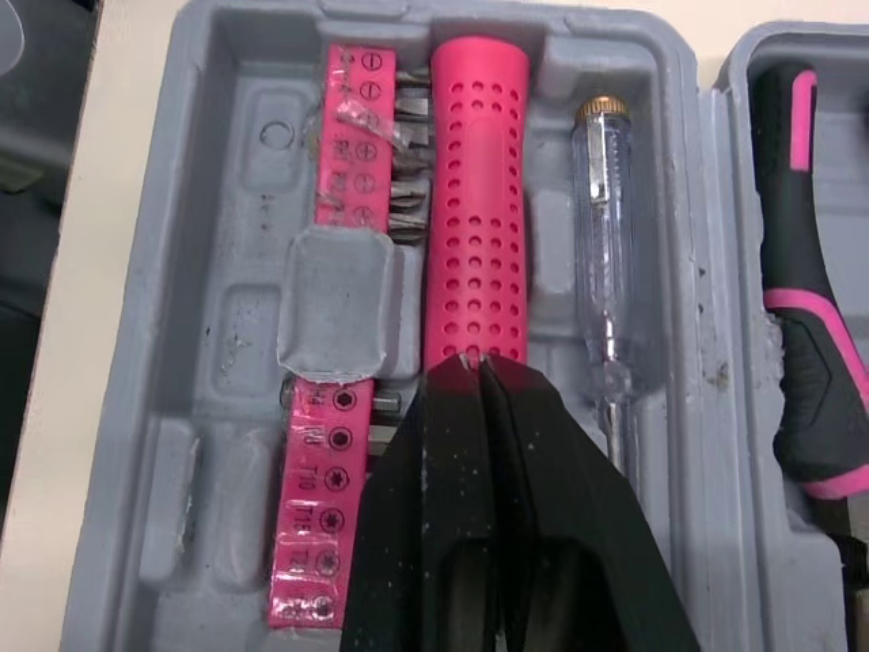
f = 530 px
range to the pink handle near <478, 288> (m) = 0.110
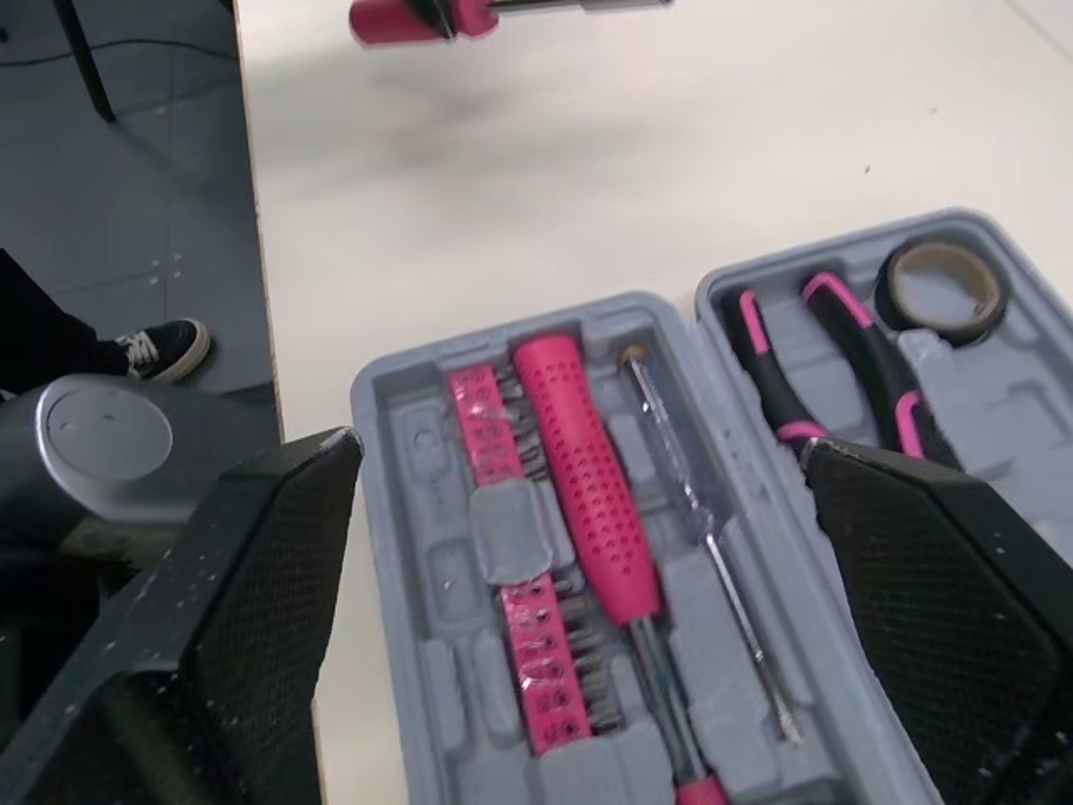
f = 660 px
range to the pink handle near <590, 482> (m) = 0.209
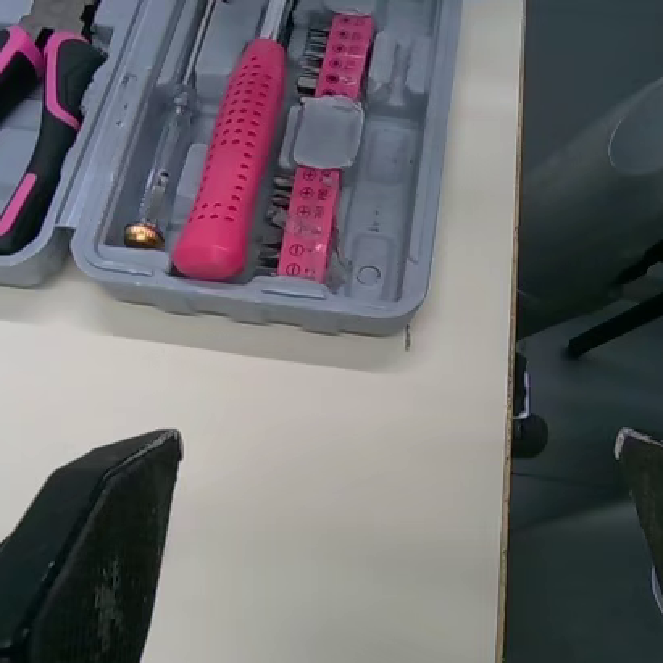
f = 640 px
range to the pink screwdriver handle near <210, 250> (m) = 0.206
